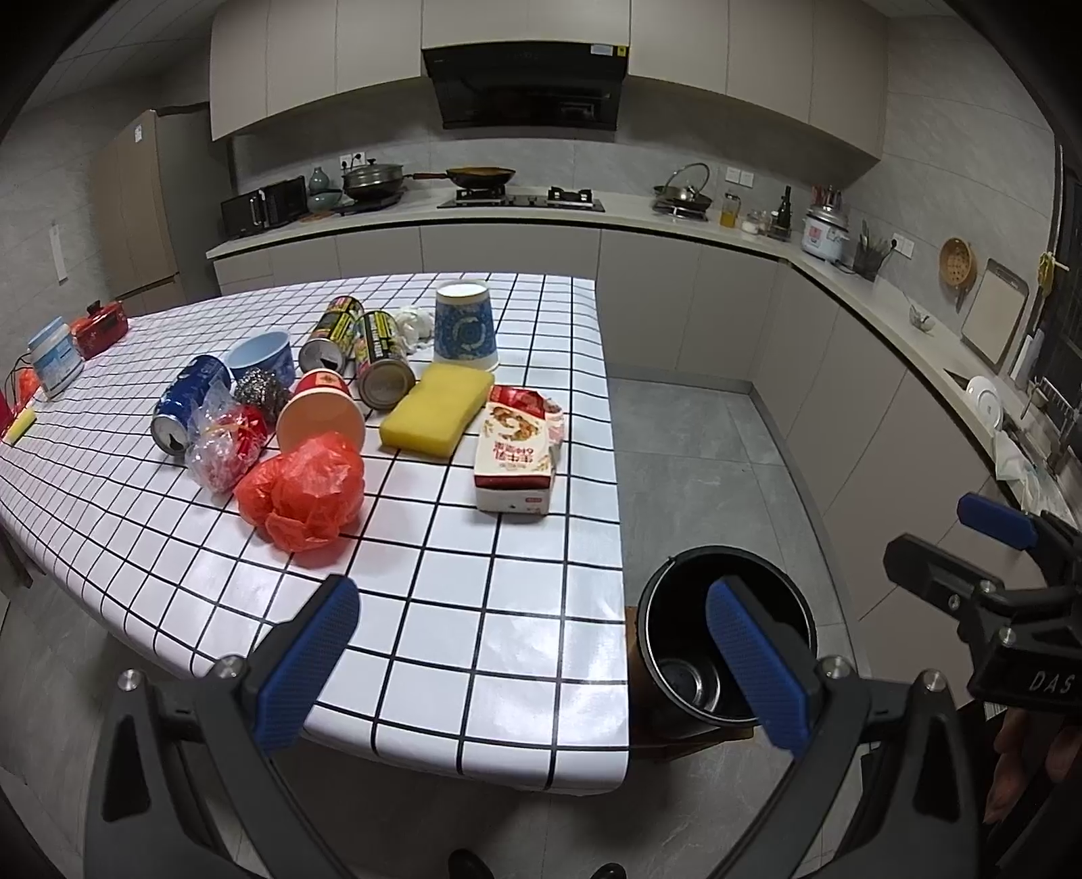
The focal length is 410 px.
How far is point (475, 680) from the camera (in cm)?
19.4
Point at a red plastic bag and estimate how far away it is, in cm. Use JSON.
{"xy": [306, 492], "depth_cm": 22.7}
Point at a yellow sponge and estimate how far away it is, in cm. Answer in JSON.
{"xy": [430, 422], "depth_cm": 31.3}
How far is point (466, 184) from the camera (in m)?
1.590
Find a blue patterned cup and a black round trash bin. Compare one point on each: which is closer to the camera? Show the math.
Blue patterned cup: pixel (464, 337), depth ≈ 38.0 cm
Black round trash bin: pixel (693, 657), depth ≈ 58.8 cm
Compare the depths: 38.0 < 58.8
Answer: blue patterned cup
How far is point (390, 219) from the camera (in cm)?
151.8
